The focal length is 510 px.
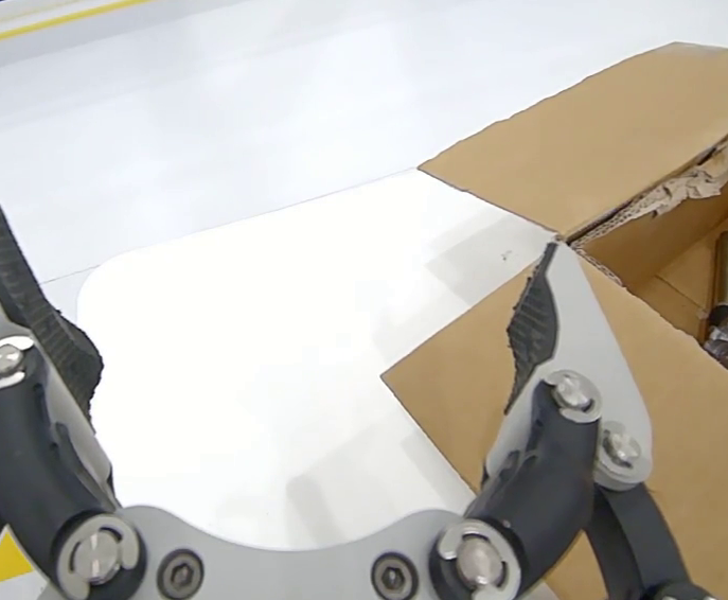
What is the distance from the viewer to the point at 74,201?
140.5 cm

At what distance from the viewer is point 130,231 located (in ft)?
4.367

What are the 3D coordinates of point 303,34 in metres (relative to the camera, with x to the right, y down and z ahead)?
(-0.242, -1.125, 2.021)

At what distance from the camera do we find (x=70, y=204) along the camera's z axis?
1399 millimetres

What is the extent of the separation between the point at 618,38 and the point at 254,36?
1.461 m

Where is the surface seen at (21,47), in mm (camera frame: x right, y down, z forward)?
(-1595, -1170, 2009)

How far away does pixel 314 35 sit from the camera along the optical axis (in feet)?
6.587

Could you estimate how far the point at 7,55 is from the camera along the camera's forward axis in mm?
1962

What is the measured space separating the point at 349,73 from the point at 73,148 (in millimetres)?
1037

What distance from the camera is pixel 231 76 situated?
1.825m

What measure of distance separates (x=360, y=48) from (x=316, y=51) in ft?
0.589

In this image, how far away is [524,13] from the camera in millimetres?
2113

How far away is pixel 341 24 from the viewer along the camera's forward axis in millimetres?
2060

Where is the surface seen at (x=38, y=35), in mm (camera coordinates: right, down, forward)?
(-1555, -1259, 2070)

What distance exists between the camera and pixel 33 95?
69.41 inches
